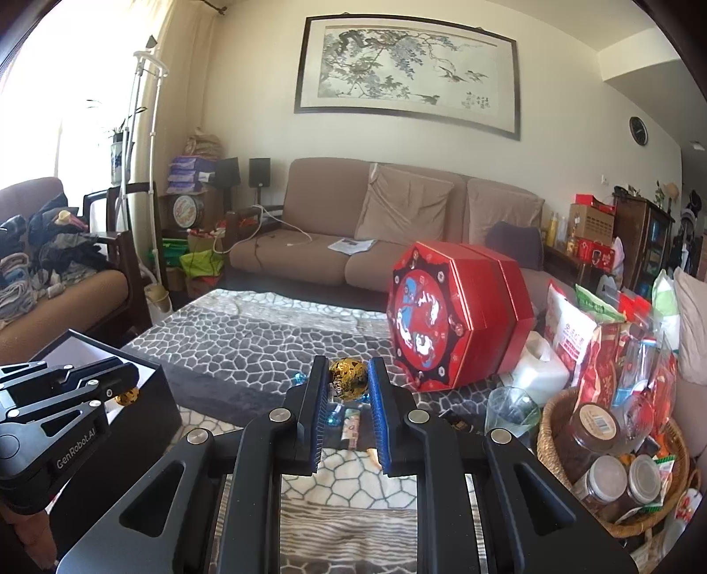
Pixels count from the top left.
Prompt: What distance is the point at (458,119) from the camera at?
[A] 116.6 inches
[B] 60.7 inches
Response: B

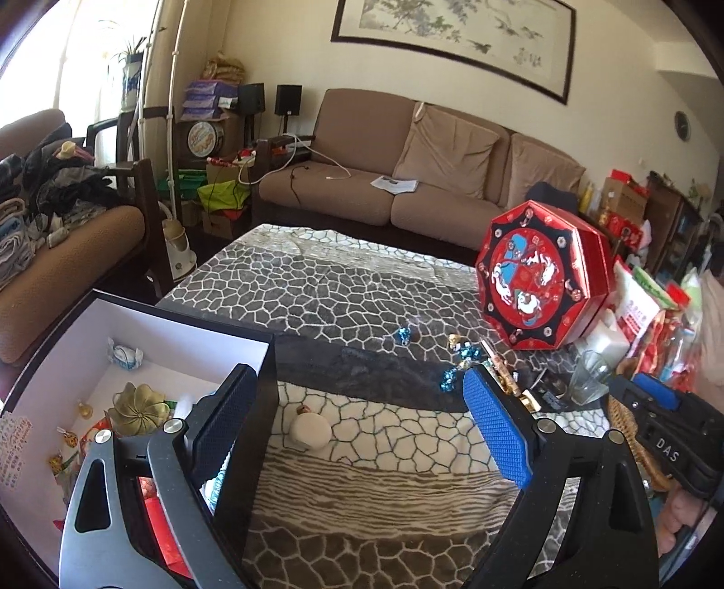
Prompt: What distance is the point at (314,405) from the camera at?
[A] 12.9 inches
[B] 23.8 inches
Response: A

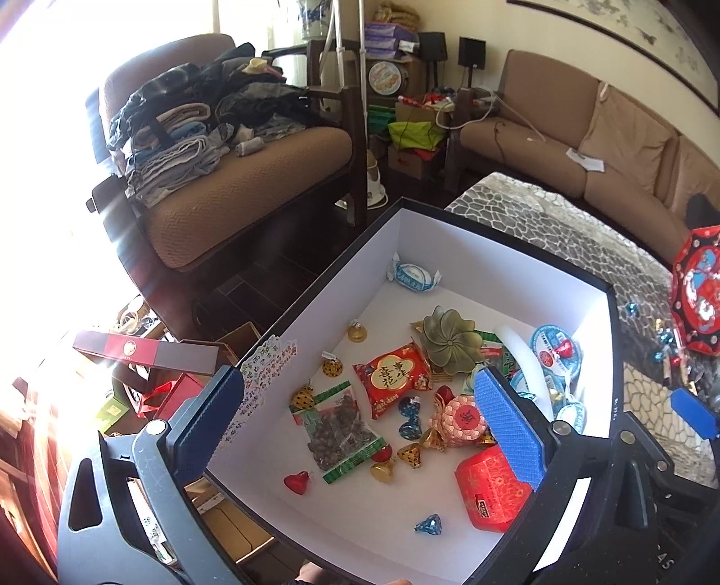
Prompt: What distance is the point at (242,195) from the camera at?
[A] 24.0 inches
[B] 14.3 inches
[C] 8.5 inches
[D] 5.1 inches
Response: A

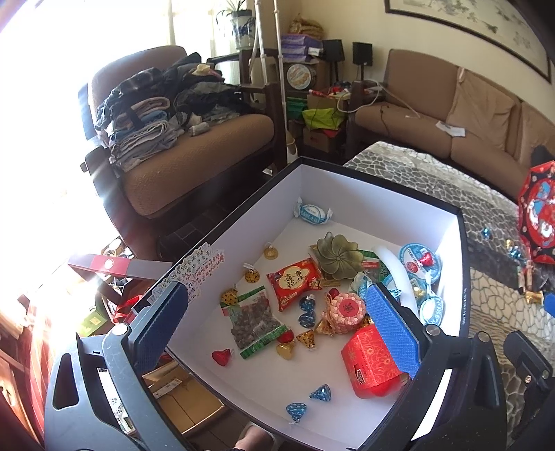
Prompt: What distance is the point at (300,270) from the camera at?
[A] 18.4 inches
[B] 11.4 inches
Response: B

